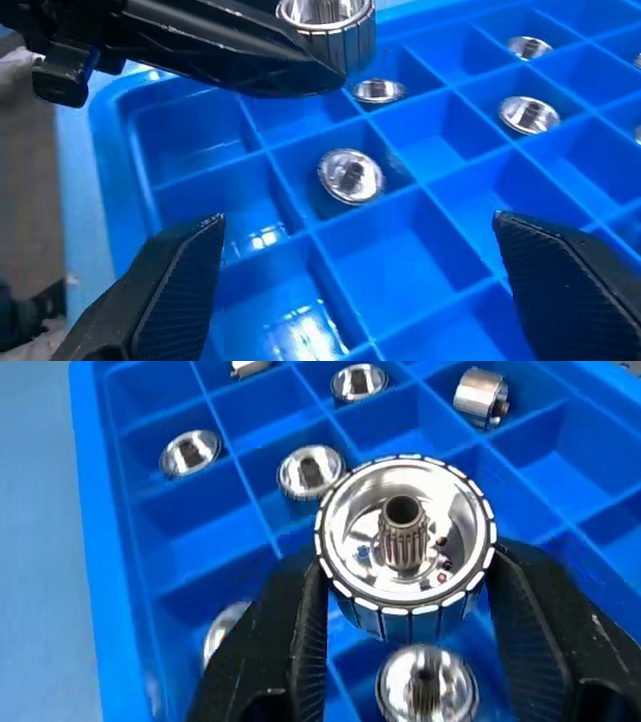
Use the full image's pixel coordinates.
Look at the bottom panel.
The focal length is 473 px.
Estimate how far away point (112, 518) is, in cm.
17.5
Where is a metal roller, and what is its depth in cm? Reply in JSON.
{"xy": [405, 548], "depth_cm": 9.5}
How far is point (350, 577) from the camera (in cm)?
9.5
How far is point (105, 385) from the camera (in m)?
0.254
